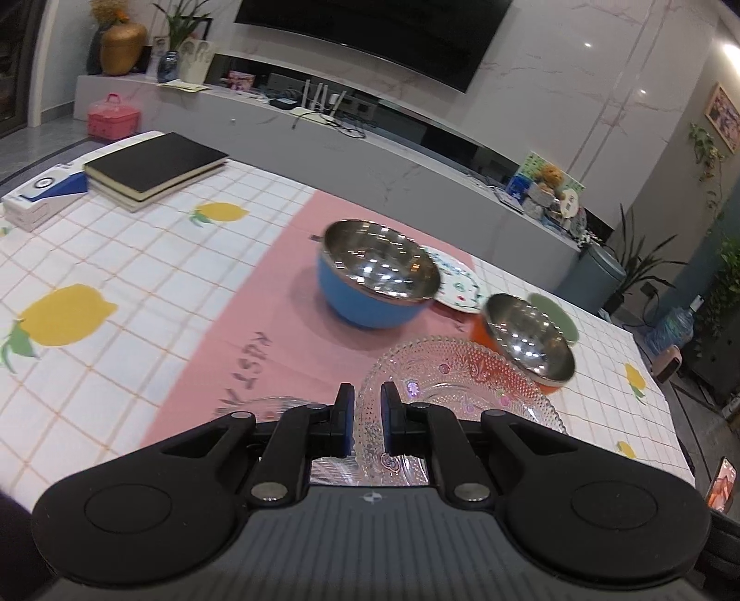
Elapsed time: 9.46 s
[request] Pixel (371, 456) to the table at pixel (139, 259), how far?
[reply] 0.32 m
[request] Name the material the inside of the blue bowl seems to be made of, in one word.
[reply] Metal
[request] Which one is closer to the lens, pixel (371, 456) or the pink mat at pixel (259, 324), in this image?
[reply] pixel (371, 456)
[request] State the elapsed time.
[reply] 9.46 s
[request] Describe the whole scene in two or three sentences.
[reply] A black gripper reaches over a table covered with a white checked cloth printed with yellow lemons and a pink strip. On it are a blue bowl and an orange bowl with shiny metal insides, clear patterned dishes, a speckled plate, and a dark notebook near a small white and blue box. Behind the table is a long low ledge with plants, vases and electronics beneath a wall-mounted screen.
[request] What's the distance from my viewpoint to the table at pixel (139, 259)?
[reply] 0.31 m
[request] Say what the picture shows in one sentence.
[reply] The picture shows a black gripper in front of several bowls and plates on a table with a lemon-print cloth in a living space.
